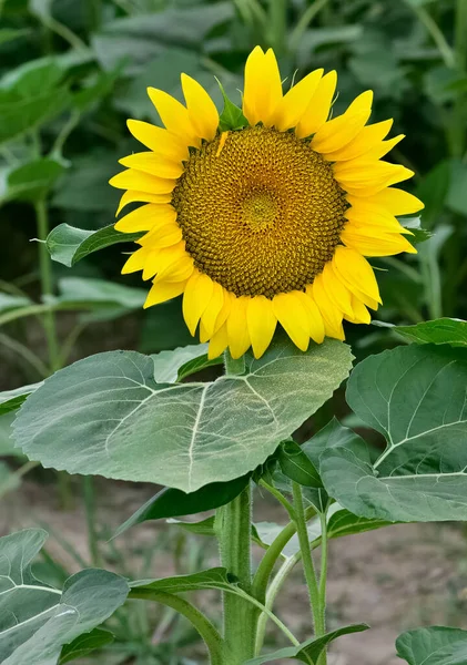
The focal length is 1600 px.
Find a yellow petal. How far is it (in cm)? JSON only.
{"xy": [261, 87], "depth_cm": 91.5}
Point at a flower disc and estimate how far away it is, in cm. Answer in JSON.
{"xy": [259, 211], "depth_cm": 93.8}
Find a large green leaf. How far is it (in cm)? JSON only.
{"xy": [174, 416], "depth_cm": 89.5}
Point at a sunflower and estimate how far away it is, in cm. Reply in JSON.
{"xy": [265, 208], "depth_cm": 94.0}
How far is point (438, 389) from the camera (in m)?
0.95
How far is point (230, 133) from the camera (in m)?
0.93
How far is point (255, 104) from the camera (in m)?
0.92
